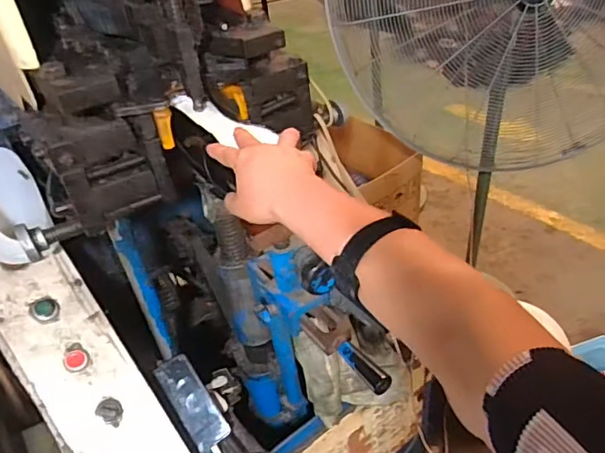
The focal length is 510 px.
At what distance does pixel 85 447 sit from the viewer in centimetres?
77.4

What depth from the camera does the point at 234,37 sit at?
2.329 ft

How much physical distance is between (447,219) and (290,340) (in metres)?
1.59

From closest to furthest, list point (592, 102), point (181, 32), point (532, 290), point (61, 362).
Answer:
point (181, 32), point (61, 362), point (592, 102), point (532, 290)

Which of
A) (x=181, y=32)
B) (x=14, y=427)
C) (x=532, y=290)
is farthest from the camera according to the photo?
(x=532, y=290)

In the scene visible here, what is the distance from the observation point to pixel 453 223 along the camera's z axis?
7.492ft

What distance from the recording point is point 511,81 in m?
1.08

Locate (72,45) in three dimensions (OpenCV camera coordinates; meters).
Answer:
(-0.287, -0.230, 0.710)

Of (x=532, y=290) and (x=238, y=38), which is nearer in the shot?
(x=238, y=38)

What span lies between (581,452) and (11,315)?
803 mm

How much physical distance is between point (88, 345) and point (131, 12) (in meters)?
0.48

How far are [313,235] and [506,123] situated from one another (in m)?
0.95

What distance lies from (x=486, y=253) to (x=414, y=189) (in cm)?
81.6

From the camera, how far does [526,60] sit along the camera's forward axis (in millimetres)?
1016

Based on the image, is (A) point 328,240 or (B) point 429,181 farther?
(B) point 429,181

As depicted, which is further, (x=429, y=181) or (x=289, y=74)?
(x=429, y=181)

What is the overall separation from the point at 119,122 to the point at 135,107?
27mm

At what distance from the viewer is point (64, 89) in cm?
60.1

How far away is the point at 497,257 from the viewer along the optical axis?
201.6cm

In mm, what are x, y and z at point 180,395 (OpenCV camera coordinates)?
(-197, 282, 878)

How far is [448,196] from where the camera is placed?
2297mm

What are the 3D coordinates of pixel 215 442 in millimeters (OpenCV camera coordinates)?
(-140, 362, 871)

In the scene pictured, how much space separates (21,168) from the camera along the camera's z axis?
0.79 metres
